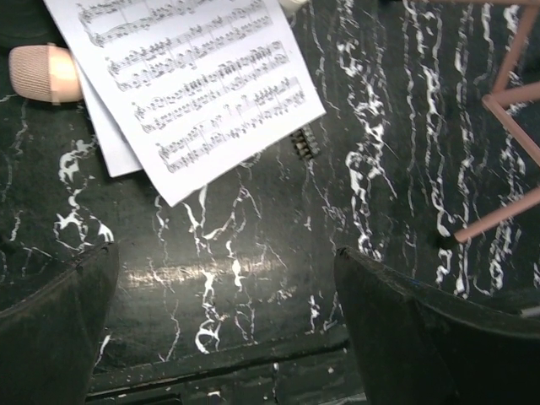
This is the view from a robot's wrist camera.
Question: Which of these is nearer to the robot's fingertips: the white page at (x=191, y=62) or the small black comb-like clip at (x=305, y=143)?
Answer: The white page.

